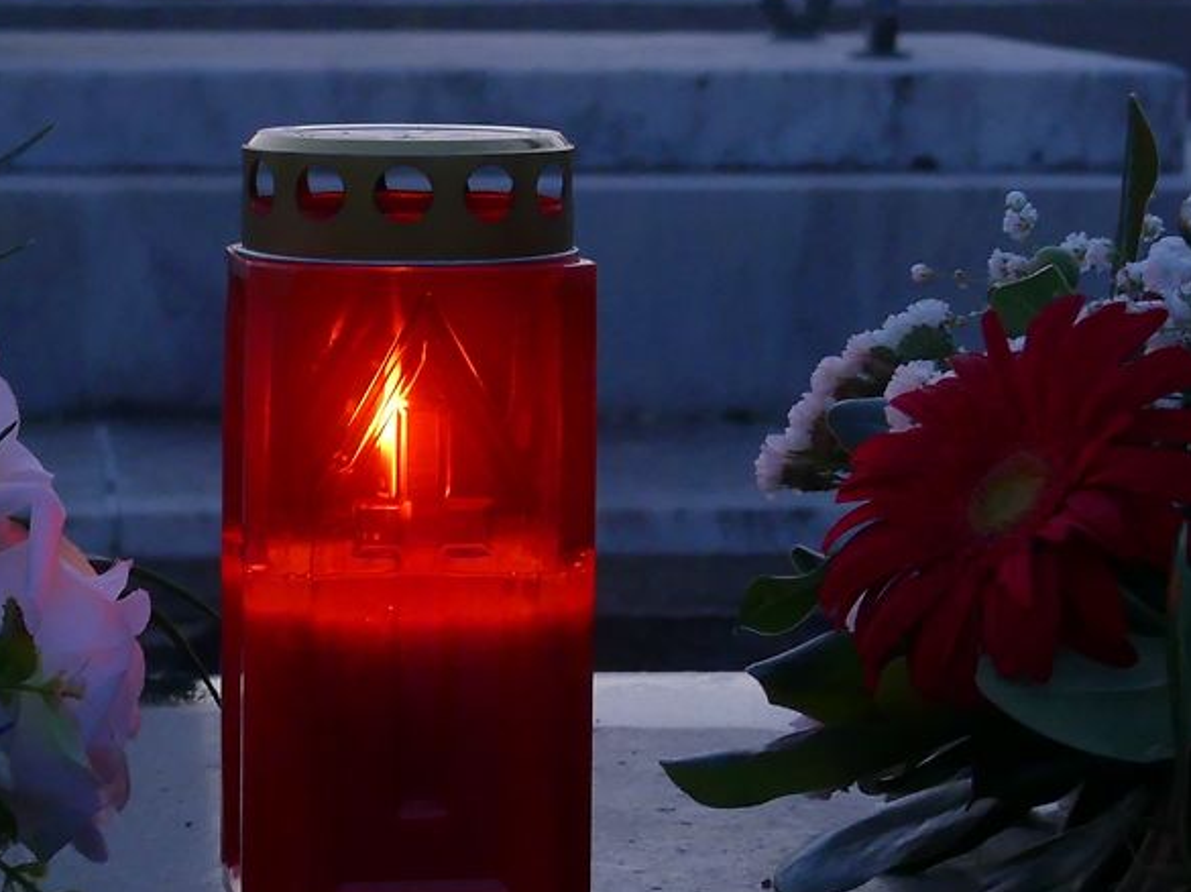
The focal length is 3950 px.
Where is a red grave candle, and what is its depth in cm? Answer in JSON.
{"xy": [406, 540], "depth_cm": 87.9}
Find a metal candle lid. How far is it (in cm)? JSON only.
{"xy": [410, 194], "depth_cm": 86.4}
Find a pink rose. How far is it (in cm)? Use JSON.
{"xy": [72, 662], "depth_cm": 84.7}
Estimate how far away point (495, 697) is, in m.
0.88
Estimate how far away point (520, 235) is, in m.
0.87
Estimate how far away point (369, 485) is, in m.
0.88
